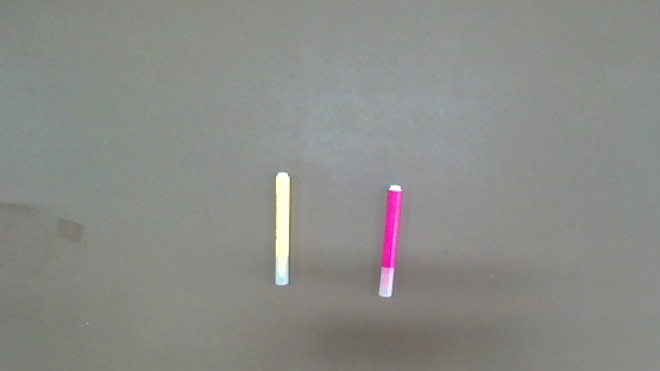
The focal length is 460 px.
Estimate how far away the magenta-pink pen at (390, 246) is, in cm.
55.0
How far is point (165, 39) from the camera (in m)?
0.519
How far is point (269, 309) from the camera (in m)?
0.564
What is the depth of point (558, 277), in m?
0.559
